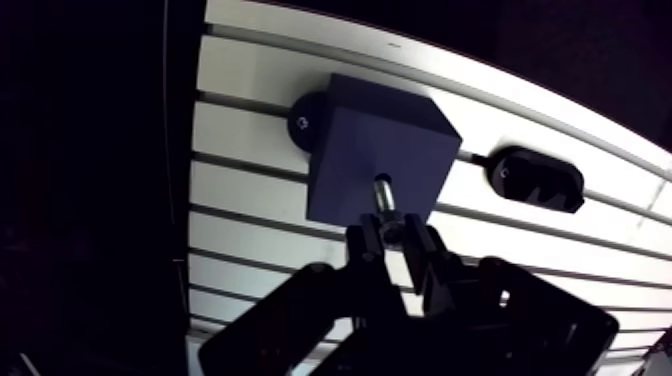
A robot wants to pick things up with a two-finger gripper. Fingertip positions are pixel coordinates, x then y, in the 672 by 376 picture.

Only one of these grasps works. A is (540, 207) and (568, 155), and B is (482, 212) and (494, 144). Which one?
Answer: A

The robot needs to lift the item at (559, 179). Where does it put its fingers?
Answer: [[529, 209], [550, 145]]

